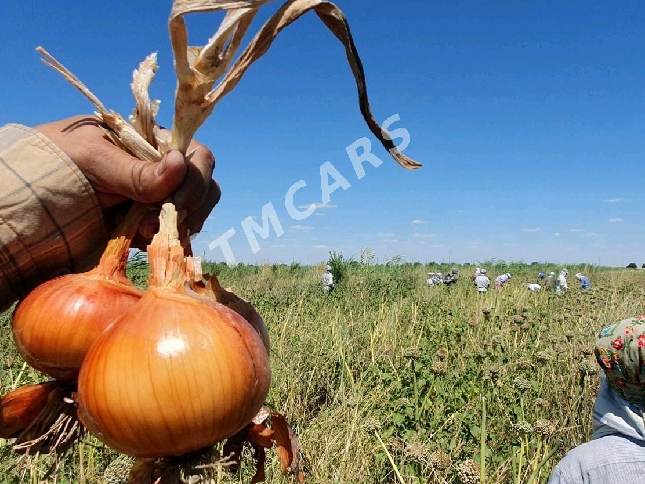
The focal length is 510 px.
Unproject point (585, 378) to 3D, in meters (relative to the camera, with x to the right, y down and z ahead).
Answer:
(1.91, 1.00, 3.58)

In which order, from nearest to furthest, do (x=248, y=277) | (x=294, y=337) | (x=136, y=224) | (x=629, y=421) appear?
1. (x=136, y=224)
2. (x=629, y=421)
3. (x=294, y=337)
4. (x=248, y=277)

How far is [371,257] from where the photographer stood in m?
13.3

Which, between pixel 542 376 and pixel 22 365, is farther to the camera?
pixel 542 376

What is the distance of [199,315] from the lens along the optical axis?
0.76 metres

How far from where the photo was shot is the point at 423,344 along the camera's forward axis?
455 centimetres

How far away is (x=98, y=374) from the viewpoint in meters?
0.72

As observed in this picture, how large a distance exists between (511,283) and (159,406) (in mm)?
13732

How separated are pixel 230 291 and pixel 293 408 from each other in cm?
251

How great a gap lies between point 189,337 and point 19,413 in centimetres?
40

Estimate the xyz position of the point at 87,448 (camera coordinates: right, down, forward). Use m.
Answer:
(-1.11, 0.99, 2.43)

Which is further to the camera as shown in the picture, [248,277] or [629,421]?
[248,277]

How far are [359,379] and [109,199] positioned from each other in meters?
2.93

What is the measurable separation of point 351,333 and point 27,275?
444cm

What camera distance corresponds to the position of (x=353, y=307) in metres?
8.11

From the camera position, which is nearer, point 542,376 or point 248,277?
point 542,376

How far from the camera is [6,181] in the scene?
0.94 metres

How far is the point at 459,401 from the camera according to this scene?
2.90 meters

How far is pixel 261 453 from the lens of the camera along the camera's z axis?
923mm

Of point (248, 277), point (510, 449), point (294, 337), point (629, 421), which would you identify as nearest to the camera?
point (629, 421)

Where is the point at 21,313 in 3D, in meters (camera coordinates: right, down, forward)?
(-0.49, 0.12, 0.85)

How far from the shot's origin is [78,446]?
2336mm

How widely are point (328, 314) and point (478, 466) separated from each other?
4665 millimetres
